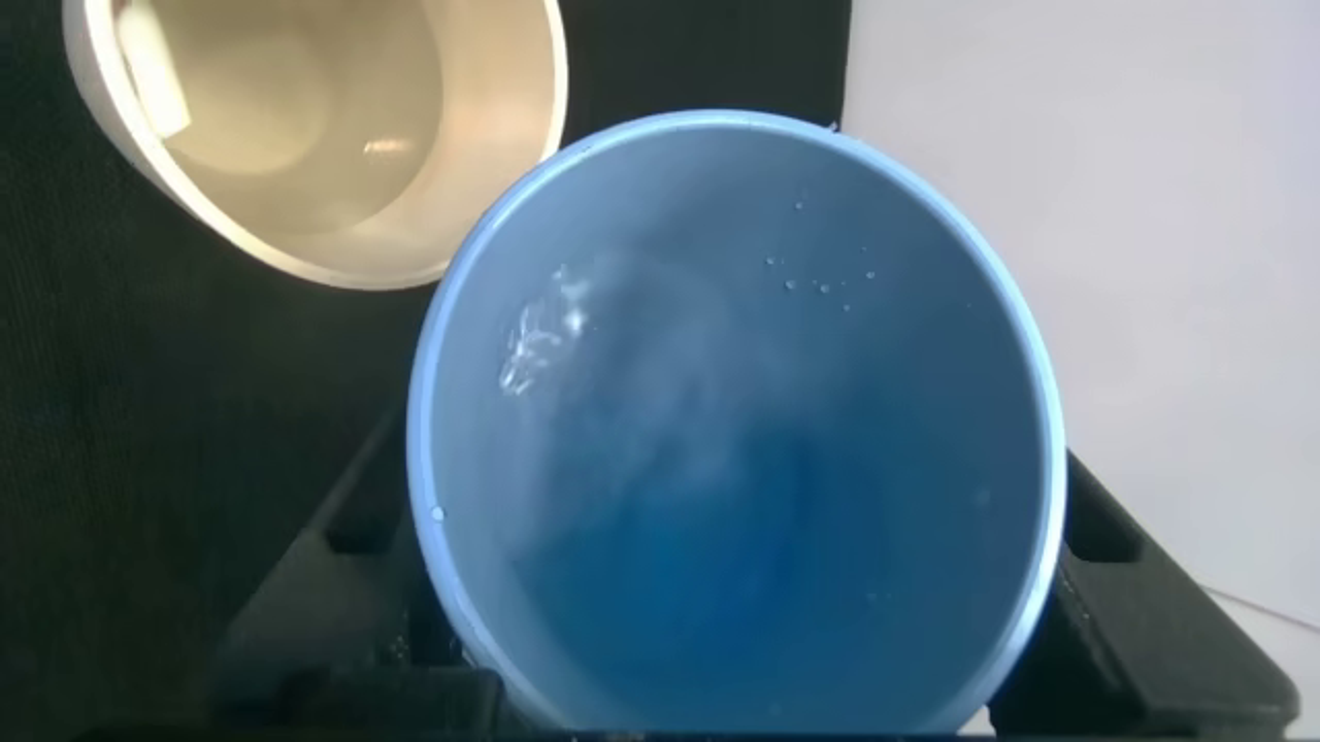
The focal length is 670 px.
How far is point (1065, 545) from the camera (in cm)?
7.9
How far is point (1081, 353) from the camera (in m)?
0.38
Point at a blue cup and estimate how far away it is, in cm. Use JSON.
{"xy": [735, 421], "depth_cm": 12.1}
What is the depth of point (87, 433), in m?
0.18
